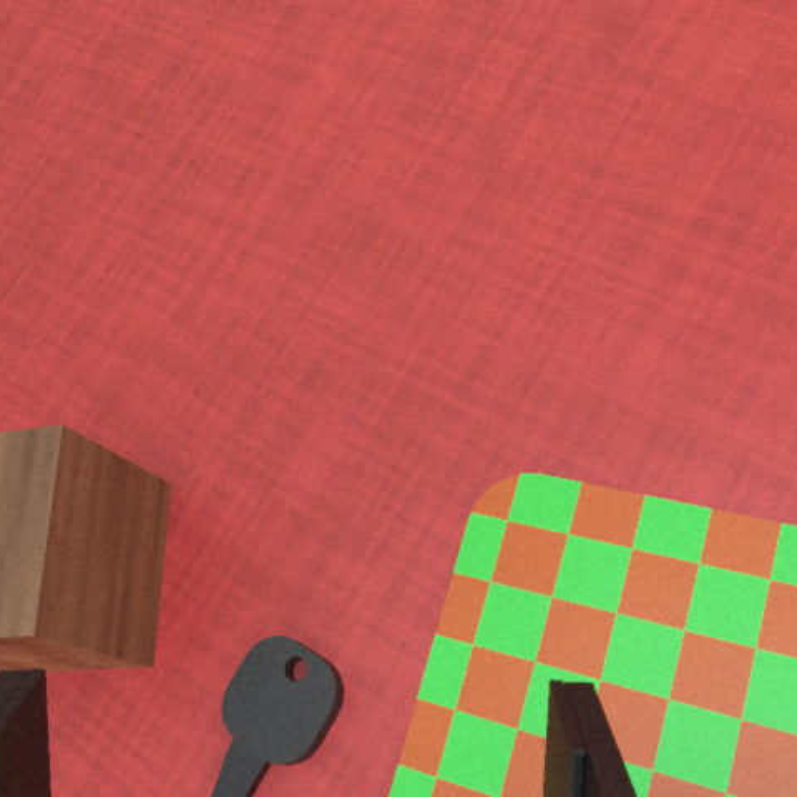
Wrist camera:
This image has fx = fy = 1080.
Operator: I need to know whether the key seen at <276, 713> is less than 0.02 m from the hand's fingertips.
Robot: No
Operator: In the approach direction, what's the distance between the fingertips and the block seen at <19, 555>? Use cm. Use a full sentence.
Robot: The gripper's remaining advance to be level with the block seen at <19, 555> is 3.8 cm.
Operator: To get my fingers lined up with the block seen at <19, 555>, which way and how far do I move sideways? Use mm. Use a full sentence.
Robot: To line the gripper up with the block seen at <19, 555>, it needs to move 46 mm to the left.
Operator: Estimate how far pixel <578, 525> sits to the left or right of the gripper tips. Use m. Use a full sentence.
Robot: Laterally, pixel <578, 525> lies away from the gripper tips by 0.041 m to the right.
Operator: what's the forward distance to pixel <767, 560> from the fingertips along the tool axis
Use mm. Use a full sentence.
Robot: Looking down the gripper's axis, the fingertips are behind pixel <767, 560> by 33 mm.
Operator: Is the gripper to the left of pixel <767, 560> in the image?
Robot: Yes
